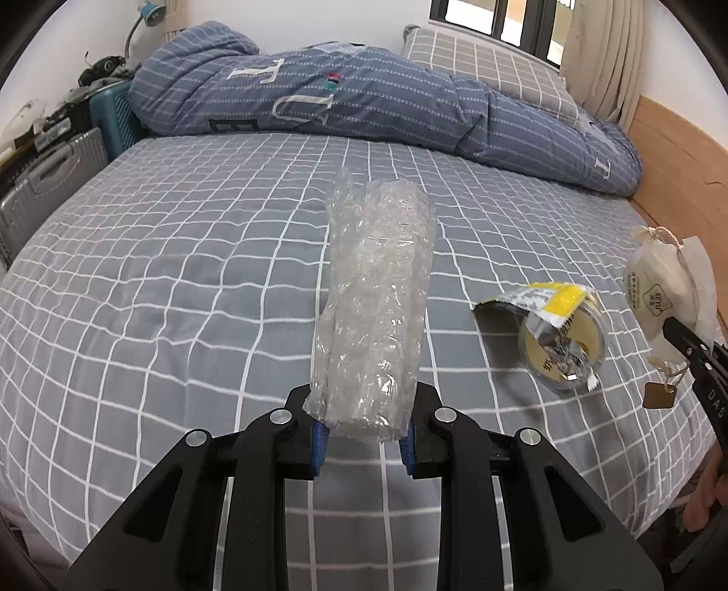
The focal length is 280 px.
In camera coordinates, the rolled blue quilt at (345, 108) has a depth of 554 mm.
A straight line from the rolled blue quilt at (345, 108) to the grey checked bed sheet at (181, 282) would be 556 mm long.
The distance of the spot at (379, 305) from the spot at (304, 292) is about 163 mm.
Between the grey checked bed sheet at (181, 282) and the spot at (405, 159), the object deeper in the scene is the spot at (405, 159).
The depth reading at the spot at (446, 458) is 64 mm.
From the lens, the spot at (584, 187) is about 747 mm away.
